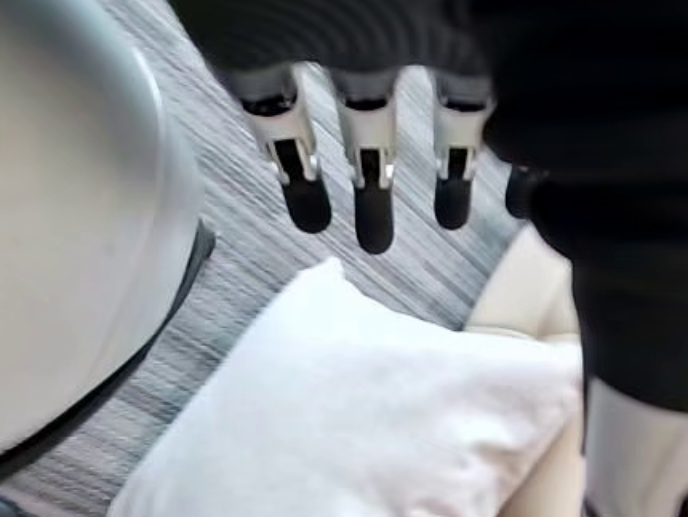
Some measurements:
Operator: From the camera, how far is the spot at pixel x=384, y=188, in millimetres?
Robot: 177 millimetres or so.
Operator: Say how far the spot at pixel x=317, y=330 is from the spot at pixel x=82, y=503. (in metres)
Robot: About 0.302 metres, straight-line.
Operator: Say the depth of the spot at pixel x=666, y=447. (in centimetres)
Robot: Looks like 5.9 centimetres.
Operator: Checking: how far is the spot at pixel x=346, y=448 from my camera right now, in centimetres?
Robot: That's 37.0 centimetres.
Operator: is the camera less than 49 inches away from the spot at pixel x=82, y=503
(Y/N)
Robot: Y
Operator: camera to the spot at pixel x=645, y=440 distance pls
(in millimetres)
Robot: I'd say 60 millimetres.
